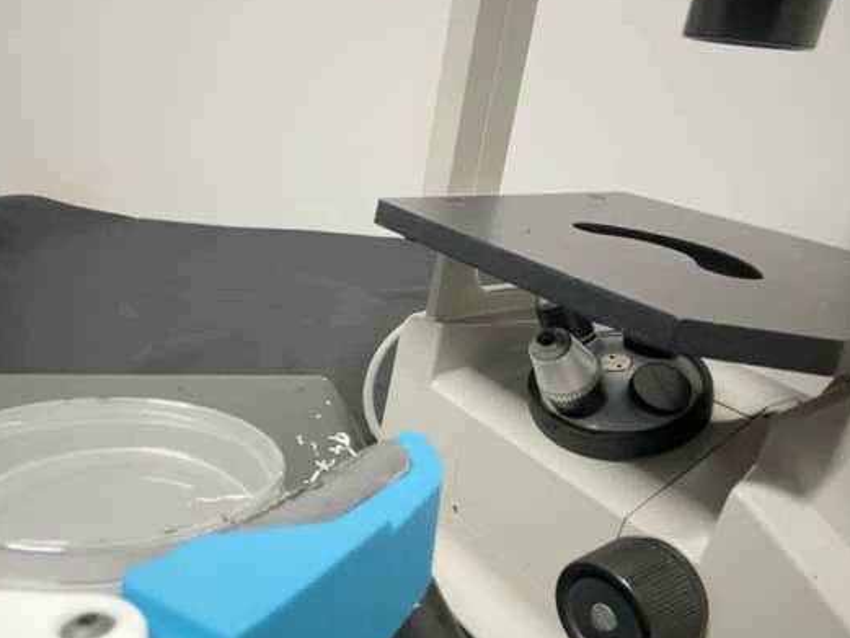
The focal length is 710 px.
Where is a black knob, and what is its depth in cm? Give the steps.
Pixel: (632, 596)
Opposite edges: (562, 623), (701, 588)
Apparent span = √((701 − 562)² + (623 − 588)²) = 143 px
Physical span ≈ 4.9 cm
Depth = focal length × physical span / apparent span = 710 × 4.9 / 143 = 24.3 cm
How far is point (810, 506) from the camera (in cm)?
24.0
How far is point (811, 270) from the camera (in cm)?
28.5
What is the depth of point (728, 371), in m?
0.328
